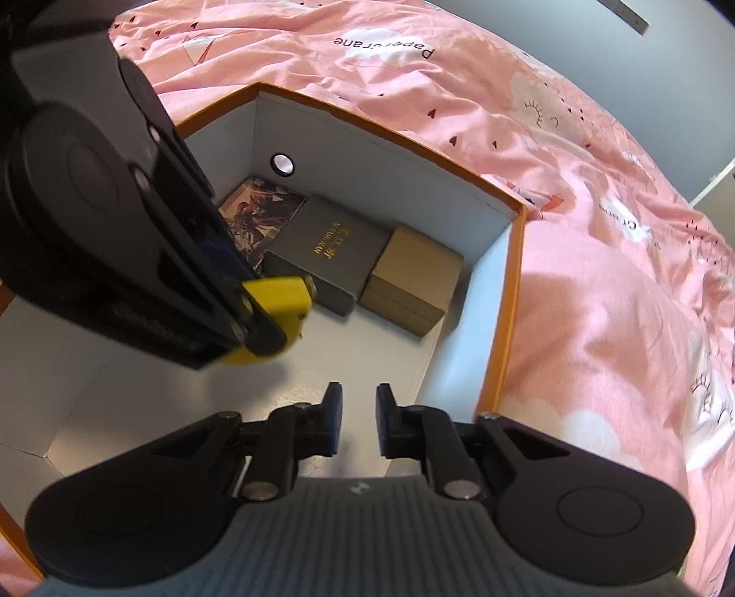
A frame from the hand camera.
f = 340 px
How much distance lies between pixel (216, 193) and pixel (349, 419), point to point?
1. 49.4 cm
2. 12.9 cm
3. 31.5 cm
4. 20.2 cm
4
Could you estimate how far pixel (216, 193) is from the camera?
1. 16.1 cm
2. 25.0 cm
2
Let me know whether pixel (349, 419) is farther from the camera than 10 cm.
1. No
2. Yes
2
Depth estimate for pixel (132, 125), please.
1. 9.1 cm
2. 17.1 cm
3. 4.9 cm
1
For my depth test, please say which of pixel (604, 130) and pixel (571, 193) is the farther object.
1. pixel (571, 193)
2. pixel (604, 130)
2
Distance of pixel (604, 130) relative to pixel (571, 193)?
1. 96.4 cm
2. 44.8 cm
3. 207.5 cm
2
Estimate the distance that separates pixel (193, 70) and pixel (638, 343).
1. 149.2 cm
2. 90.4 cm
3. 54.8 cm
3
